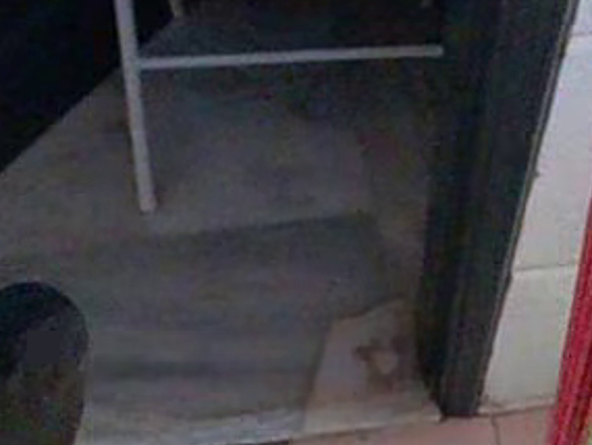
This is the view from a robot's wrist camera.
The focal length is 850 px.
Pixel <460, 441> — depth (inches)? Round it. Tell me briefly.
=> 36 inches.
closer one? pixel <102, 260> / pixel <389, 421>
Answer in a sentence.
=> It looks like pixel <389, 421> is nearer.
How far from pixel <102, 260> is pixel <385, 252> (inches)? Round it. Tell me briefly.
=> Close to 14 inches.
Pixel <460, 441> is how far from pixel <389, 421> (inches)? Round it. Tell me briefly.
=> Close to 3 inches.
